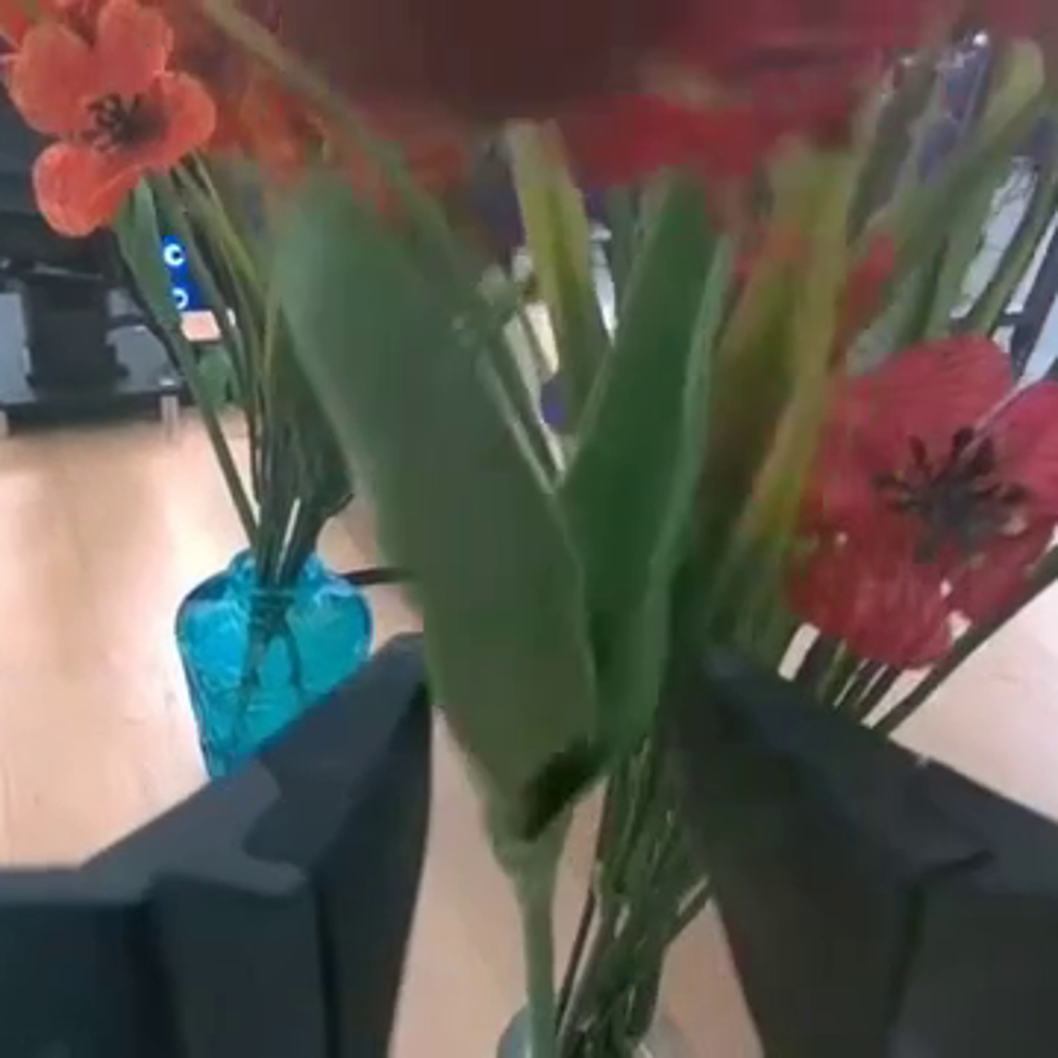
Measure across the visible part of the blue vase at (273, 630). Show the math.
True size ≈ 6.8 cm
Edges: (192, 697), (340, 576)
Size in pixels = √((340 − 192)² + (697 − 576)²) = 191 px
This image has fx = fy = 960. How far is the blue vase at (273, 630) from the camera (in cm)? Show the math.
Depth = focal length × true size / size in pixels = 960 × 6.8 / 191 = 34.2 cm
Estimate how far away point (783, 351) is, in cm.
9.4
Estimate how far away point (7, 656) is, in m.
0.421
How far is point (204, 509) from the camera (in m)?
0.541
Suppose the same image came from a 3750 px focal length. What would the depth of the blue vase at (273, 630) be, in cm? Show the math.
Depth = focal length × true size / size in pixels = 3750 × 6.8 / 191 = 133.5 cm
